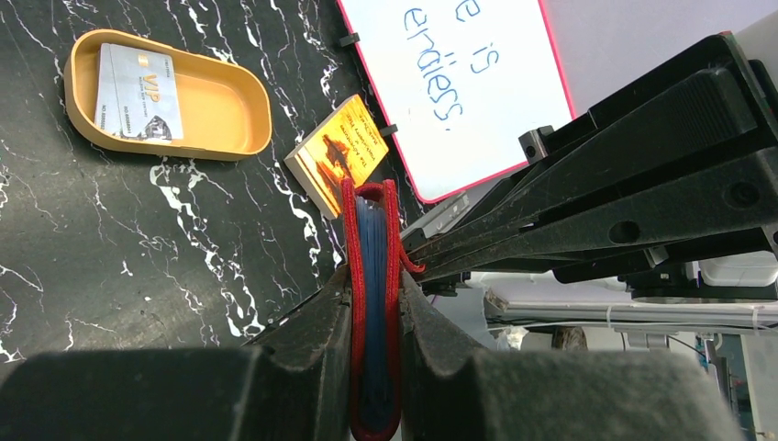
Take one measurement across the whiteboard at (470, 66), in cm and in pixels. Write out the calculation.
Actual size ≈ 29.2 cm
Endpoints: (380, 103), (548, 35)
Size in the image = √((548 − 380)² + (103 − 35)²) = 181 px
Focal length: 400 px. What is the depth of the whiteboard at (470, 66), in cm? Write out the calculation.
Distance from the camera = focal length × actual size ÷ size in the image = 400 × 29.2 ÷ 181 = 64.5 cm
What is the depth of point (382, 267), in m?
0.116
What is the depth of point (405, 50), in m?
0.633
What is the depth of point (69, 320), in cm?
33.4
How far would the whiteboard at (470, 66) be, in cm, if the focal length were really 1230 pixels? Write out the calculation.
Distance from the camera = focal length × actual size ÷ size in the image = 1230 × 29.2 ÷ 181 = 198.4 cm
